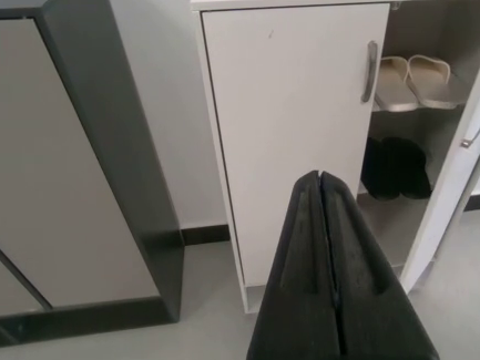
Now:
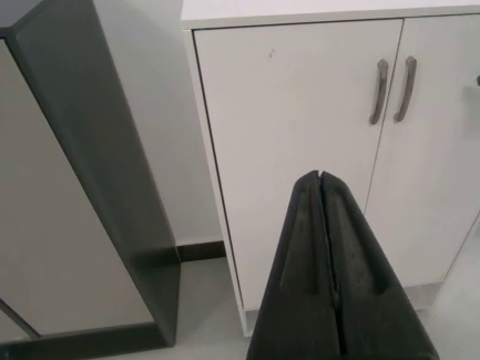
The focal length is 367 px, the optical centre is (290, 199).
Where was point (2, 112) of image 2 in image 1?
[29, 87]
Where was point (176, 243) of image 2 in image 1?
[181, 226]
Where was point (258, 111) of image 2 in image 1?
[259, 89]
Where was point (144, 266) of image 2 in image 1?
[152, 246]
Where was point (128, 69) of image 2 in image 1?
[137, 55]
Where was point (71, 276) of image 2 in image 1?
[84, 248]
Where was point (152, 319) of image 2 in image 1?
[158, 293]
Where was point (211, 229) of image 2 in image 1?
[213, 214]
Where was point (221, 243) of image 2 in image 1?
[223, 225]
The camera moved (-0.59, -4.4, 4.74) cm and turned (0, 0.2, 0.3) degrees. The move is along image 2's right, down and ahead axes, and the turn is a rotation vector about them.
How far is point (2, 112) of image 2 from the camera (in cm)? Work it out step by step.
Match in image 1: (29, 87)
Lens distortion: small
Corrected for the turn = (29, 87) rotated by (0, -0.2, -0.3) degrees = (26, 88)
Parallax in x = 26 - 2 = 24 px
Pixels from centre = 26 - 290 = -264 px
Depth = (focal length * move right - pixels from centre * move ahead) / parallax = (367 * (-0.59) - (-264) * 4.74) / 24 = (-216.53 - (-1251.36)) / 24 = 1034.83 / 24 = 43.1 cm
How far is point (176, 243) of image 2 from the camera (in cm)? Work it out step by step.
Match in image 1: (181, 226)
Lens distortion: small
Corrected for the turn = (181, 226) rotated by (0, -0.2, -0.3) degrees = (180, 227)
Parallax in y = 227 - 243 = -16 px
Pixels from centre = 227 - 199 = 28 px
Depth = (focal length * move down - pixels from centre * move ahead) / parallax = (367 * (-4.4) - 28 * 4.74) / (-16) = (-1614.8 - 132.72) / (-16) = -1747.52 / (-16) = 109.2 cm
